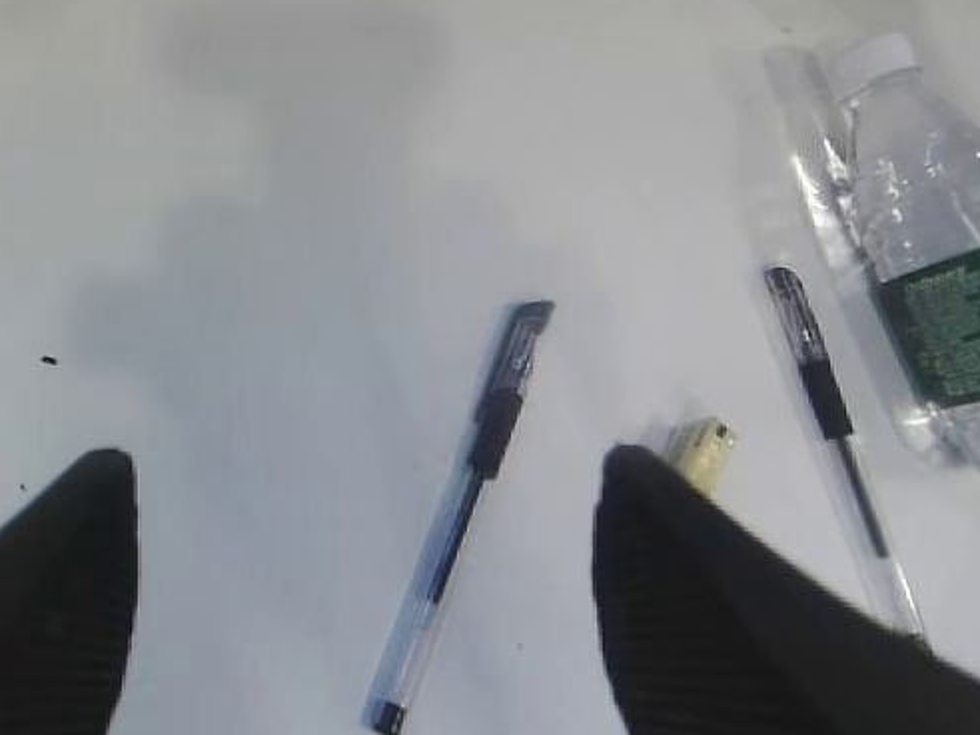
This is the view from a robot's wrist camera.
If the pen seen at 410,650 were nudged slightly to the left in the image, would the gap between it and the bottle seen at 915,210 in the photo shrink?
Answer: no
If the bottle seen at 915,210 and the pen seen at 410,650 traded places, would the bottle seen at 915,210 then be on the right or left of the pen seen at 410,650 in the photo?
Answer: left
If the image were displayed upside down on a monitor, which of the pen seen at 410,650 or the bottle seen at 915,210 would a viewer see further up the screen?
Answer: the pen
